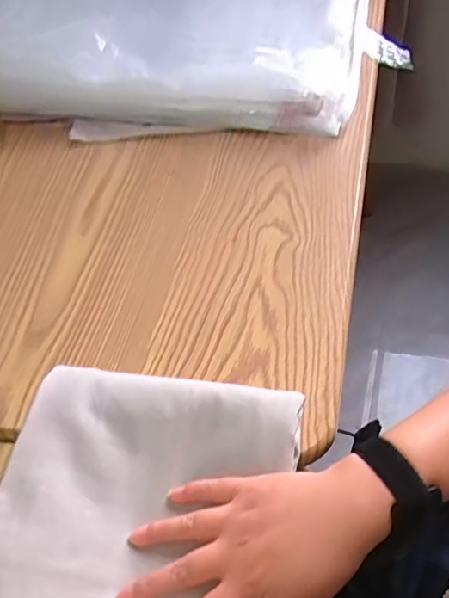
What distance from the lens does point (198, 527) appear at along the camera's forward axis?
1.046 feet

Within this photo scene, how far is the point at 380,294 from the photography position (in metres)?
1.43

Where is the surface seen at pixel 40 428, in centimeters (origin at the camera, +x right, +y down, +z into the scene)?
(-12.5, 9.3, 37.3)

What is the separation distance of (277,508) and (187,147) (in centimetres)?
45.0

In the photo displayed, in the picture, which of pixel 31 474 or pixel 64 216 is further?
pixel 64 216

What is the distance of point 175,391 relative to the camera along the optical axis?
387mm

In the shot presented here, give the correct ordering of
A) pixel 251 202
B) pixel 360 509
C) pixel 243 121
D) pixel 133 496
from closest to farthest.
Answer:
1. pixel 360 509
2. pixel 133 496
3. pixel 251 202
4. pixel 243 121

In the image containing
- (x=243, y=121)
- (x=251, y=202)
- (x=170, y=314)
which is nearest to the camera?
(x=170, y=314)

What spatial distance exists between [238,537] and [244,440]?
73mm

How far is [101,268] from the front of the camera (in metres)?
0.53

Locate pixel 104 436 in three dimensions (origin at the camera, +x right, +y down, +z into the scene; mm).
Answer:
(-83, 101, 372)

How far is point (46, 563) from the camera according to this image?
0.32 metres

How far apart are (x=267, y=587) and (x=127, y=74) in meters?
0.56

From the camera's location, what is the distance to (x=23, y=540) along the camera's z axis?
0.33 m

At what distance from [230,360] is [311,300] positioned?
0.308 ft

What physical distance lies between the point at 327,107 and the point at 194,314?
0.30 m

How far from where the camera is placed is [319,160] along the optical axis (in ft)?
1.89

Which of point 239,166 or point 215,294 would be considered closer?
point 215,294

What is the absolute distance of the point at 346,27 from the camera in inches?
25.02

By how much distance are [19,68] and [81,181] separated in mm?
142

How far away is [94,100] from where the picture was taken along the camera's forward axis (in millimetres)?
652

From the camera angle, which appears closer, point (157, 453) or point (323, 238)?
point (157, 453)

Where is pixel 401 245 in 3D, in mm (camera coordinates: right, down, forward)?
(522, -153, 1459)
